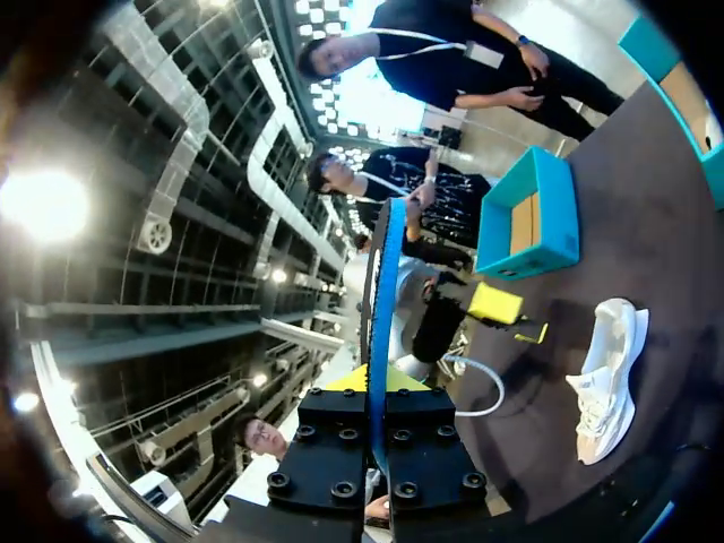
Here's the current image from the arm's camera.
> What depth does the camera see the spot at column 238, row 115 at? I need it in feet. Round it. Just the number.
11
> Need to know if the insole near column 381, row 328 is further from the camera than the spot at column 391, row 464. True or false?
True.
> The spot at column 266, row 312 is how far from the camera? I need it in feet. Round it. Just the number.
21
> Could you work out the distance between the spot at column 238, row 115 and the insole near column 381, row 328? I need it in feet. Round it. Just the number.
17
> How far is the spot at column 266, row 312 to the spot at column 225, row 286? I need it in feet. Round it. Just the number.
6
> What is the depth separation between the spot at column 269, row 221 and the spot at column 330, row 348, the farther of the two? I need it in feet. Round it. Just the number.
3
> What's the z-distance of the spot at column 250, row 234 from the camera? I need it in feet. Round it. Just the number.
17
